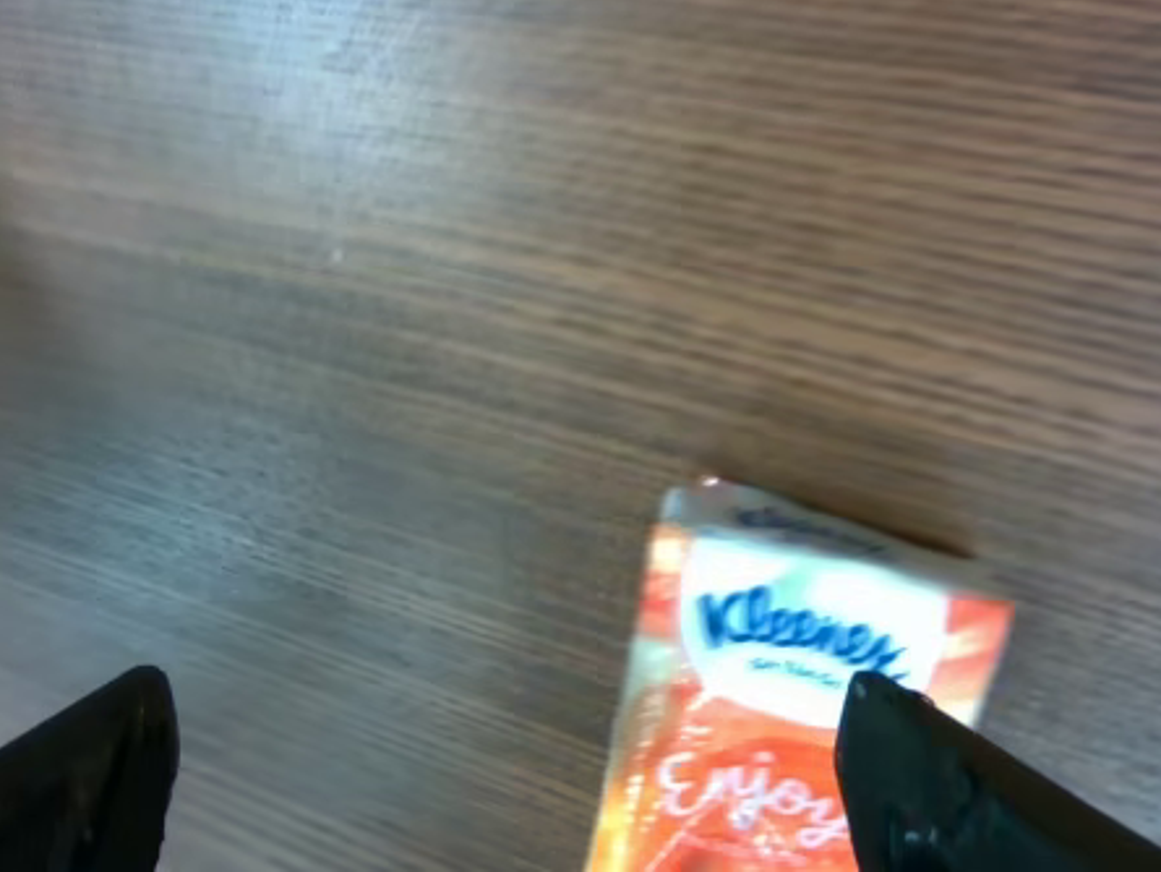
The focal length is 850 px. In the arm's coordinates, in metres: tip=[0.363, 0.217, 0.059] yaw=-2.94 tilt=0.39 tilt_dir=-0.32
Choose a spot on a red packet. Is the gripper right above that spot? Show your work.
Red packet: at (789, 599)
Going straight down, the gripper lands at: (625, 512)
Gap right in the image ~ 0.029 m
Gap up in the image ~ -0.001 m
Image right, in the arm's axes = (cos(yaw), sin(yaw)) = (cos(-2.94), sin(-2.94)) = (-0.980, -0.200)
Image up, in the arm's axes = (-sin(yaw), cos(yaw)) = (0.200, -0.980)
Move = gap right * image right + gap up * image up = 0.029 * (-0.980, -0.200) + (-0.001) * (0.200, -0.980) = (-0.029, -0.005) m
Target = tip + move = (0.363, 0.217) + (-0.029, -0.005) = (0.334, 0.212) m
Length of the move = sqrt((-0.029)**2 + (-0.005)**2) = 0.029 m
Lined up (within 0.02 m)? 0.029 >= 0.02, so no
